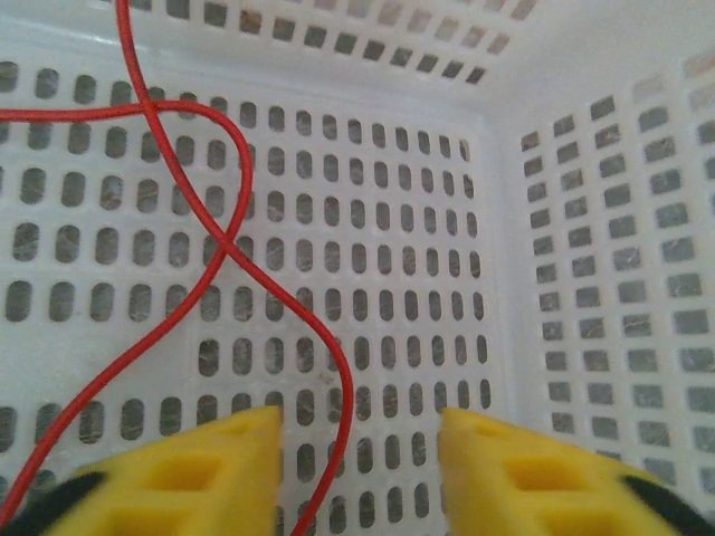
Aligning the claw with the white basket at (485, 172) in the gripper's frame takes 0.049 metres to the right and 0.030 metres up.
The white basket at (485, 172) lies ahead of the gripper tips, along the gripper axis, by 0.103 metres.
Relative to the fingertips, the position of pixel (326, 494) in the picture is lower.
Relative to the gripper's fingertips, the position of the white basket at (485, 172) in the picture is higher.
